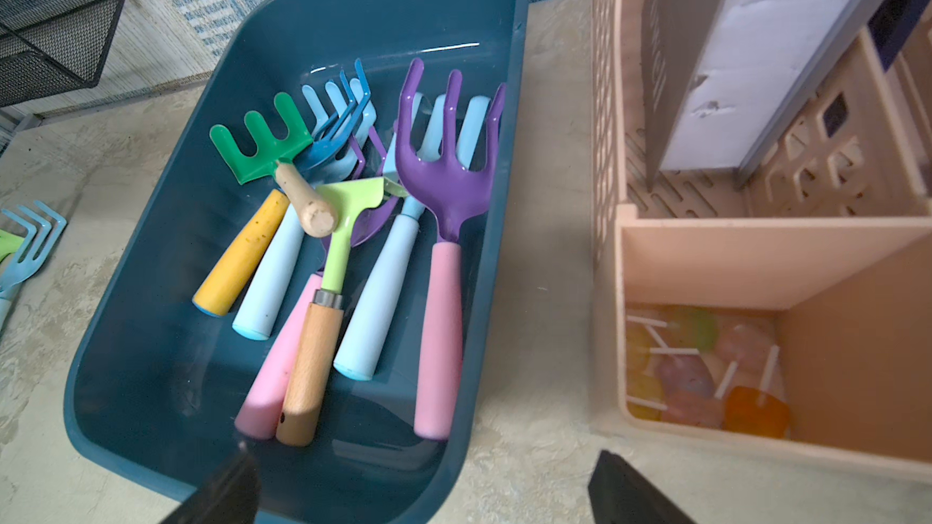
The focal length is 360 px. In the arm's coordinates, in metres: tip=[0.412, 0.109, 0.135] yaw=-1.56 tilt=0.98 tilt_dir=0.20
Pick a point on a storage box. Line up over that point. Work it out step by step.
Storage box: at (843, 275)
Spot straight below the gripper: (488, 485)
Gap right in the image ~ 0.144 m
Gap up in the image ~ 0.064 m
Image right, in the arm's axes = (cos(yaw), sin(yaw)) = (cos(-1.56), sin(-1.56)) = (0.011, -1.000)
Image up, in the arm's axes = (-sin(yaw), cos(yaw)) = (1.000, 0.011)
Move = gap right * image right + gap up * image up = 0.144 * (0.011, -1.000) + 0.064 * (1.000, 0.011) = (0.066, -0.143) m
New position = tip + move = (0.412, 0.109) + (0.066, -0.143) = (0.478, -0.034) m
Distance to move = sqrt(0.066**2 + (-0.143)**2) = 0.157 m
Lined up before moving (within 0.02 m)? 0.157 >= 0.02, so no
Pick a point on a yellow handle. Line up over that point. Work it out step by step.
Yellow handle: at (235, 266)
Spot straight below the gripper: (488, 485)
Gap right in the image ~ -0.181 m
Gap up in the image ~ 0.139 m
Image right, in the arm's axes = (cos(yaw), sin(yaw)) = (cos(-1.56), sin(-1.56)) = (0.011, -1.000)
Image up, in the arm's axes = (-sin(yaw), cos(yaw)) = (1.000, 0.011)
Move = gap right * image right + gap up * image up = -0.181 * (0.011, -1.000) + 0.139 * (1.000, 0.011) = (0.137, 0.183) m
New position = tip + move = (0.412, 0.109) + (0.137, 0.183) = (0.549, 0.292) m
Distance to move = sqrt(0.137**2 + 0.183**2) = 0.229 m
Lined up before moving (within 0.02 m)? 0.229 >= 0.02, so no
